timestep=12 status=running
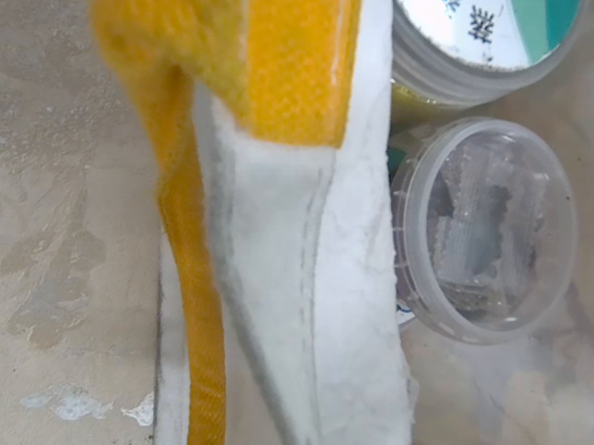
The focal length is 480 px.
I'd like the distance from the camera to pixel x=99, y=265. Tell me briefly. Looks like 253 millimeters.
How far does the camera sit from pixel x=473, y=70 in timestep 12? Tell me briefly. About 133 millimeters from the camera.
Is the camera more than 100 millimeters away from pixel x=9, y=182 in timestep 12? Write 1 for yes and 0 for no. 1
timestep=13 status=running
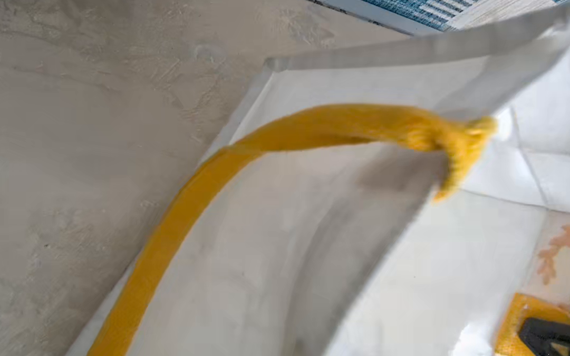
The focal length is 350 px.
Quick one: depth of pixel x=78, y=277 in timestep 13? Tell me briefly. 281 millimeters from the camera.
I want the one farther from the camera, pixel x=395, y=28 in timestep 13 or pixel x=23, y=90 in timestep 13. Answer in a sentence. That would be pixel x=395, y=28 in timestep 13.
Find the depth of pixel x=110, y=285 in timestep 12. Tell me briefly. Roughly 254 millimeters from the viewpoint.
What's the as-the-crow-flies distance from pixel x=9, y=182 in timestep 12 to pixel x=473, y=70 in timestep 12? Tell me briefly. approx 221 millimeters
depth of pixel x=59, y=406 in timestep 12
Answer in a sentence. It's roughly 243 millimeters from the lens.
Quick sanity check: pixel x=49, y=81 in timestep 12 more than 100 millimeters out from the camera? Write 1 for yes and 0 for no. 1
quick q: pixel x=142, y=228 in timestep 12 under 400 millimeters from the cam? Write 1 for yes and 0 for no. 1
